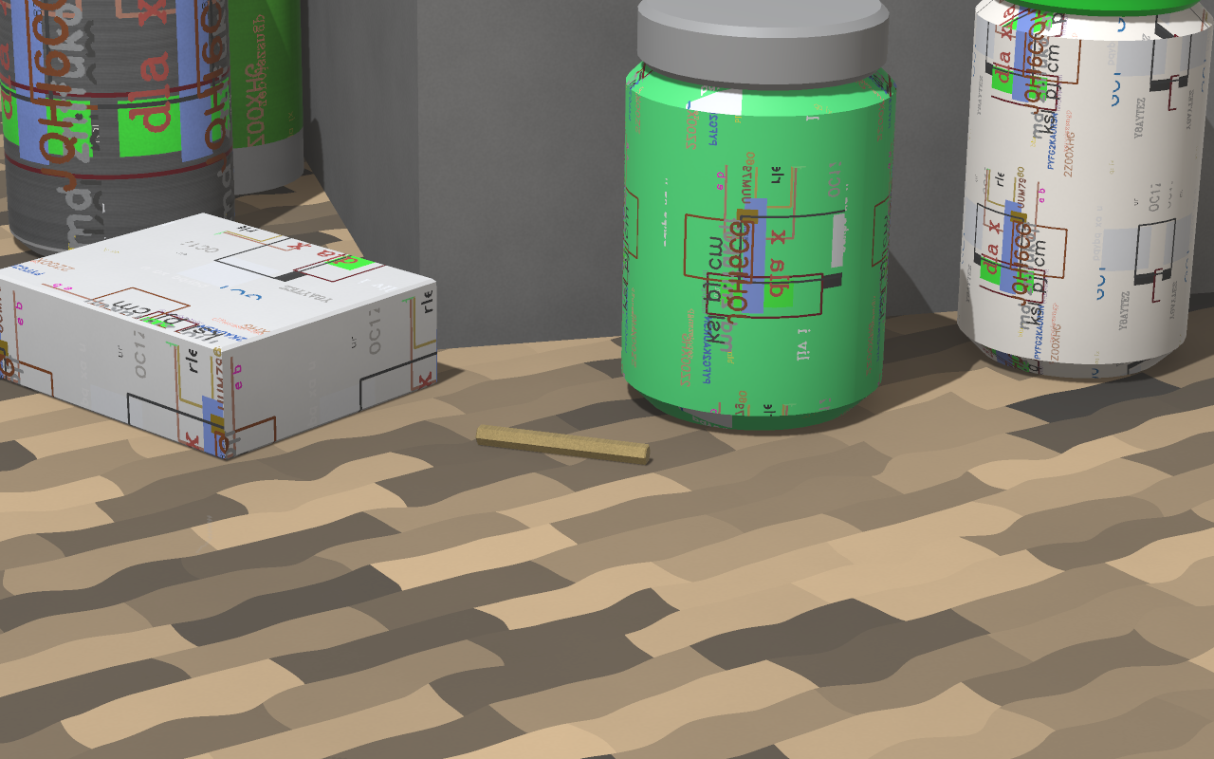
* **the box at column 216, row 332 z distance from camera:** 0.665 metres
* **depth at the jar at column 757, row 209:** 0.663 metres
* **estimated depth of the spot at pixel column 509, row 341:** 0.746 metres
